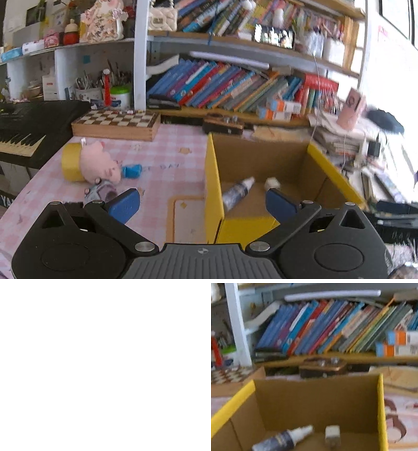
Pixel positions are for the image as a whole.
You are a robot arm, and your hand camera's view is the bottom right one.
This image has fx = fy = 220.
Give the depth of the spray bottle at (281, 441) relative to the camera. [inches] Roughly is fine.
Answer: About 14in.
Less than 10in between the lens and point (296, 318)? Reply YES or NO.
Answer: NO.
Find the real distance, not the image one, between the spray bottle at (281, 441) and the small white plug at (332, 438). [inches] Roughly is fine.
Answer: About 3in.
